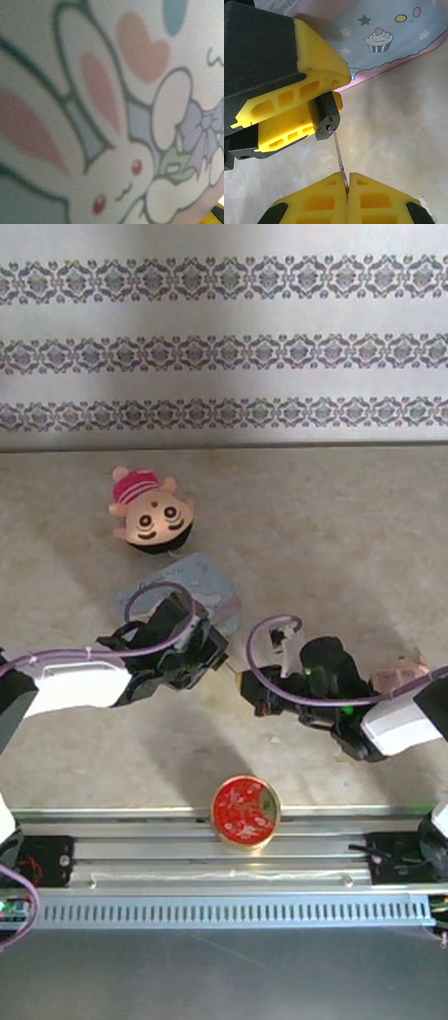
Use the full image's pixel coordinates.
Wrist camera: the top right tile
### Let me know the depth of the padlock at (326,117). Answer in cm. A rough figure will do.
About 11 centimeters.

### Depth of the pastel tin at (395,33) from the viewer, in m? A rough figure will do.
About 0.11 meters.

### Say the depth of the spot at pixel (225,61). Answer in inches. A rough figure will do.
About 3 inches.

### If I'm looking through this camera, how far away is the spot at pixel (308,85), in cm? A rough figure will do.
About 9 centimeters.

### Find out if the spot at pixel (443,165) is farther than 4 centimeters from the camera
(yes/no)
Yes.

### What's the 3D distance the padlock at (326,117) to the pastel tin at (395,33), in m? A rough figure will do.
About 0.07 meters.

